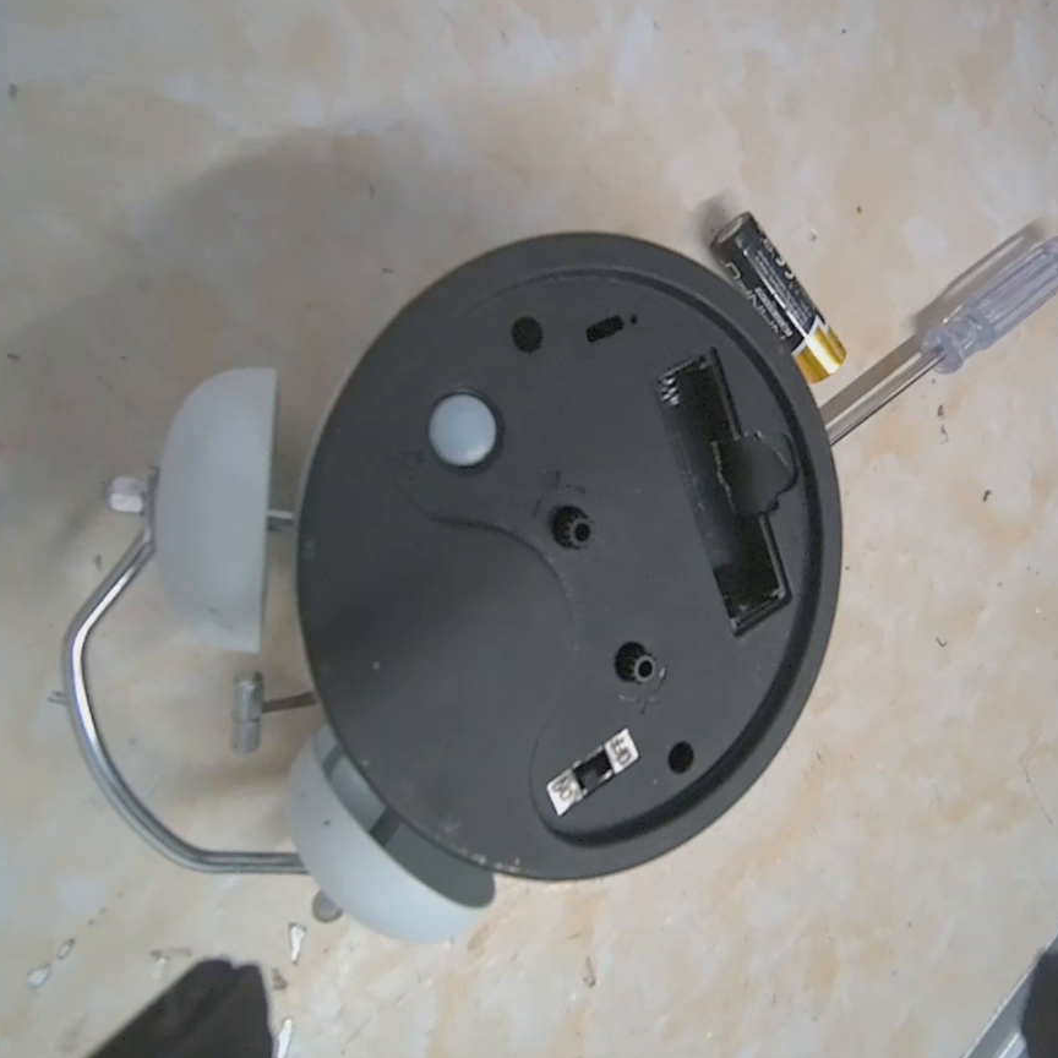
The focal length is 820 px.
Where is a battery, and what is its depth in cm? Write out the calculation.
Location: (746, 251)
Edge pixels: (726, 225), (830, 375)
Size in pixels = √((830 − 726)² + (375 − 225)²) = 183 px
True size ≈ 5.0 cm
Depth = focal length × true size / size in pixels = 820 × 5.0 / 183 = 22.4 cm
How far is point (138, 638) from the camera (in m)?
0.16
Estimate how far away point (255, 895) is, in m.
0.18
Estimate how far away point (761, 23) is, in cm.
22.8
